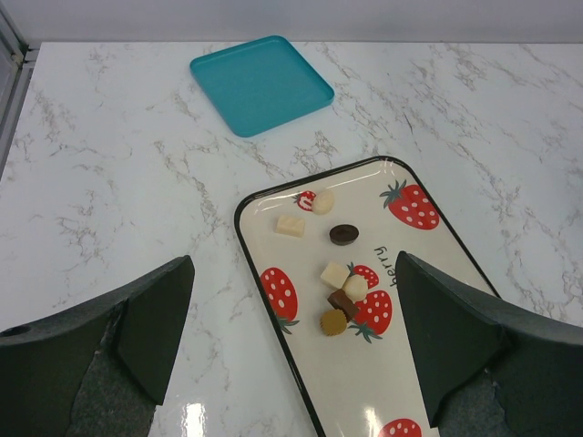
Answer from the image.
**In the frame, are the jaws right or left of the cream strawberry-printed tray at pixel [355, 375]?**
Left

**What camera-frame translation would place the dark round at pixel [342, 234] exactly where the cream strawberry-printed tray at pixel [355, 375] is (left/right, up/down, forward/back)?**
Right: 0.6 cm, down: 14.9 cm, back: 6.2 cm

